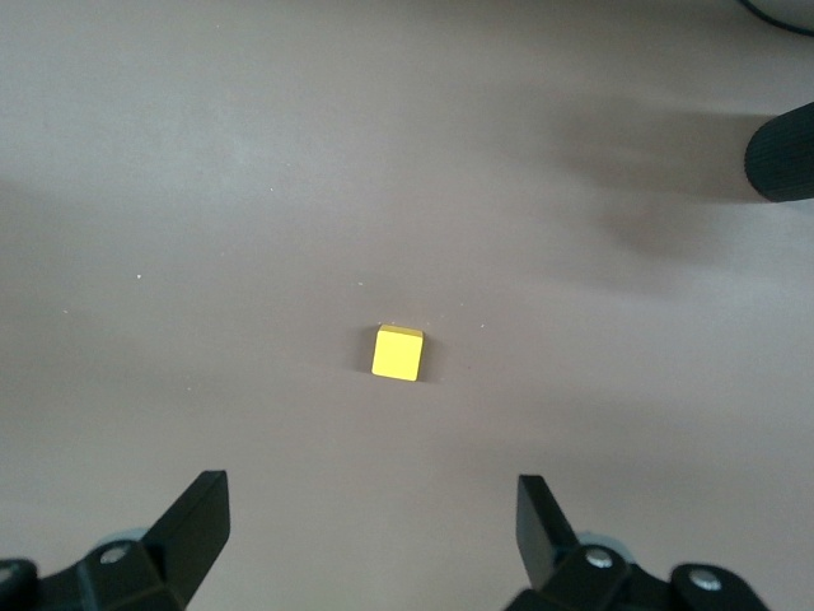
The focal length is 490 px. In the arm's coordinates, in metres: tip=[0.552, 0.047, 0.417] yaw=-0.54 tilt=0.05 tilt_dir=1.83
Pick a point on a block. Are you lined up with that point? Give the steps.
Block: pixel (397, 355)
Where the gripper would land: (409, 334)
Gap right in the image: about -0.014 m
Gap up in the image: about -0.022 m
Image right, in the arm's axes = (cos(yaw), sin(yaw)) = (cos(-0.54), sin(-0.54)) = (0.858, -0.514)
Image up, in the arm's axes = (-sin(yaw), cos(yaw)) = (0.514, 0.858)
Move = gap right * image right + gap up * image up = -0.014 * (0.858, -0.514) + (-0.022) * (0.514, 0.858) = (-0.023, -0.012) m
Goal = tip + move = (0.552, 0.047) + (-0.023, -0.012) = (0.529, 0.035) m
Length of the move = sqrt((-0.023)^2 + (-0.012)^2) = 0.026 m
Lined up (within 0.02 m)? 0.026 >= 0.02, so no
